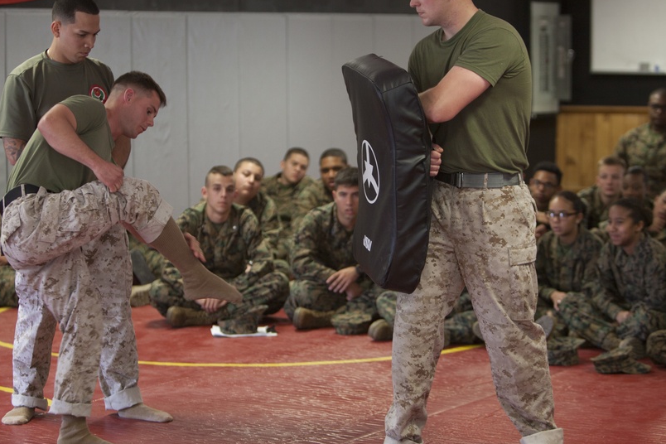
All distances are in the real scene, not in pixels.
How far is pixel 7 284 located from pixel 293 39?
3.68 meters

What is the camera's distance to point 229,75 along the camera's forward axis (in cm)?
952

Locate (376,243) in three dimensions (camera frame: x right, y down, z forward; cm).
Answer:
(16, 8, 378)

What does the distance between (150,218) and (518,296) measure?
147cm

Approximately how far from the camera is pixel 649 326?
5.73 m

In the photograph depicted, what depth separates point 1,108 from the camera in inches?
179

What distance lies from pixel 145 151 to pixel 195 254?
15.4ft

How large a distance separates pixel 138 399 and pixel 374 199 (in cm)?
154

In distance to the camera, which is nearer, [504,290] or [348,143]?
[504,290]

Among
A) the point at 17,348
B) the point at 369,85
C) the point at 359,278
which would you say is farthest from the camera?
the point at 359,278

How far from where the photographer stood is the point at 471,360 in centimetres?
574

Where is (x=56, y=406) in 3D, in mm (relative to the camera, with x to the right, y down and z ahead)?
(-1057, 705, 3947)

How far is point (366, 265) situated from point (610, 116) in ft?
28.7

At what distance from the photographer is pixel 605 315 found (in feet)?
20.0

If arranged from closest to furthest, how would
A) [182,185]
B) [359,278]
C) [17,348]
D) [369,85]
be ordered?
[369,85] → [17,348] → [359,278] → [182,185]

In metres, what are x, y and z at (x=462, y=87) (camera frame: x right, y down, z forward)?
(0.45, -0.47, 3.56)

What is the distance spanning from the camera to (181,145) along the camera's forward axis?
9.34 meters

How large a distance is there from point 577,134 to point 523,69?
8.65 m

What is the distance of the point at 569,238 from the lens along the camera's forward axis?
21.2 ft

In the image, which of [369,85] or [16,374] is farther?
[16,374]

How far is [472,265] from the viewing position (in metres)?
3.77

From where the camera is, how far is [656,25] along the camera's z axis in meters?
11.7
